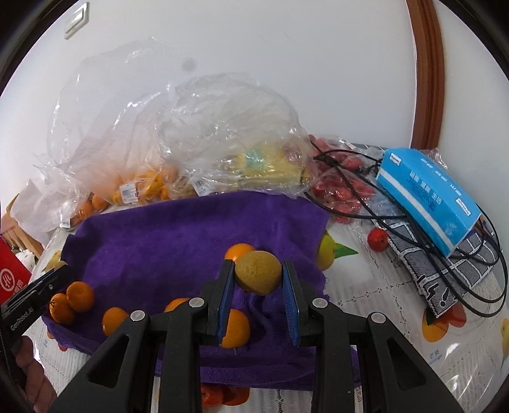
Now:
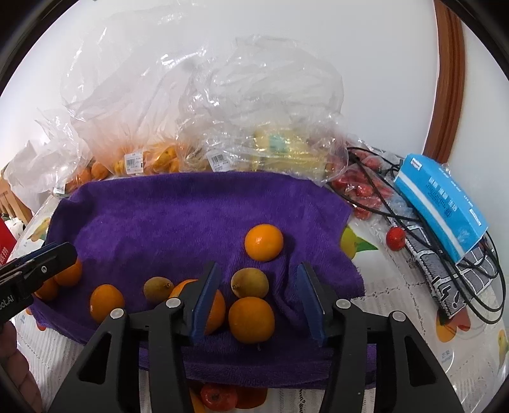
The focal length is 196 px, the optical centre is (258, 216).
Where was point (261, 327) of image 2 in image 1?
[236, 334]
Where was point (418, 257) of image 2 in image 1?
[402, 257]
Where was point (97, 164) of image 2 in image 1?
[96, 197]
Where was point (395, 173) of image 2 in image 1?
[378, 170]
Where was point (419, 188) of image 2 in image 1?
[401, 183]
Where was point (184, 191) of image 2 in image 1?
[174, 217]
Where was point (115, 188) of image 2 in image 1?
[115, 220]
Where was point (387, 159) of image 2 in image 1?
[370, 155]
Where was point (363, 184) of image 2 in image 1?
[341, 188]
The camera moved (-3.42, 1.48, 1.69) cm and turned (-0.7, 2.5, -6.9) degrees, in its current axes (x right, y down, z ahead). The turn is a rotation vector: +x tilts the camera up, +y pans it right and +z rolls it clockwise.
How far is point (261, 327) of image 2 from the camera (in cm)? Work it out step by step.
Same point in image 1: (236, 334)
Lens distortion: too large to triangulate
Depth ≈ 10.8 cm
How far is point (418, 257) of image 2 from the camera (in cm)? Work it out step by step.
Same point in image 1: (402, 257)
Lens distortion: too large to triangulate
Depth ≈ 15.9 cm
